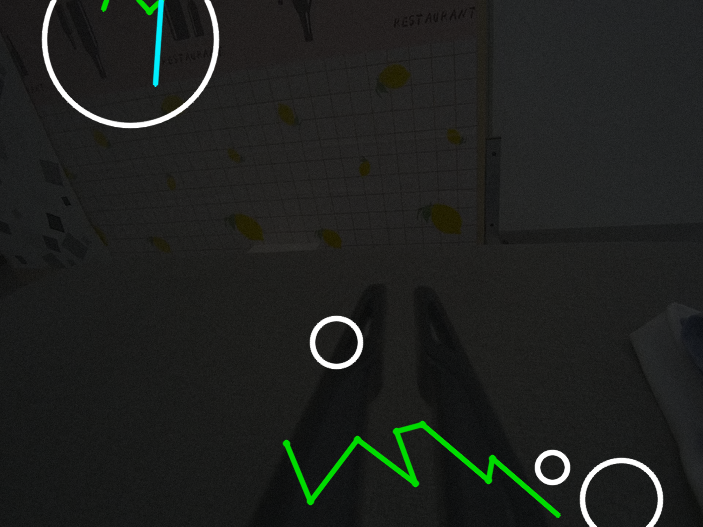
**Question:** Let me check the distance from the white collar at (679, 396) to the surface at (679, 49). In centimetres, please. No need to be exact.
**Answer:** ~103 cm

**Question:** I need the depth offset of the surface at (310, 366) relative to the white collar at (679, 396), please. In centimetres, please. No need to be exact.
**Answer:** ~9 cm

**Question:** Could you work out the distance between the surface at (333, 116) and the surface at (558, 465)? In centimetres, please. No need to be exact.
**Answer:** ~89 cm

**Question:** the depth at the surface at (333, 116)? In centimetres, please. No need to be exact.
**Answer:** ~92 cm

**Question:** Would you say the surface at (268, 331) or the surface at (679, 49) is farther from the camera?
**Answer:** the surface at (679, 49)

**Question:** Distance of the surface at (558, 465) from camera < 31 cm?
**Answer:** yes

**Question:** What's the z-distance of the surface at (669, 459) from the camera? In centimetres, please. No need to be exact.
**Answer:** ~19 cm

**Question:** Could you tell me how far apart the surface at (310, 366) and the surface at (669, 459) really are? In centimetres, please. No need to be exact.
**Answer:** ~24 cm

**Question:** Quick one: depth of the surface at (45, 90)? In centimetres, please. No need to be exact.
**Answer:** ~109 cm

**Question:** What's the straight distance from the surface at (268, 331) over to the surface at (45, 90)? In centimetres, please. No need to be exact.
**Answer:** ~124 cm

